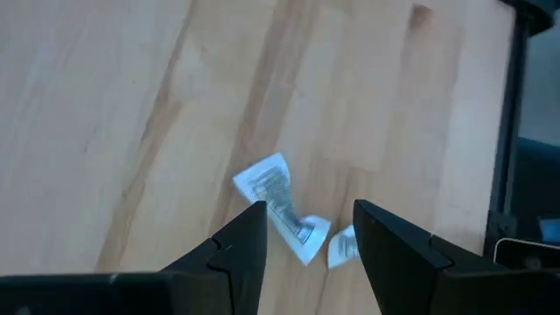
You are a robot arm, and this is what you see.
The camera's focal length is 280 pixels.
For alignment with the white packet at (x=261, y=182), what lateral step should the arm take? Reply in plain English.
Roughly 2.2 centimeters to the left for the white packet at (x=261, y=182).
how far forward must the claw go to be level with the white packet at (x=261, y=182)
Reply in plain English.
Around 4.9 centimeters to go.
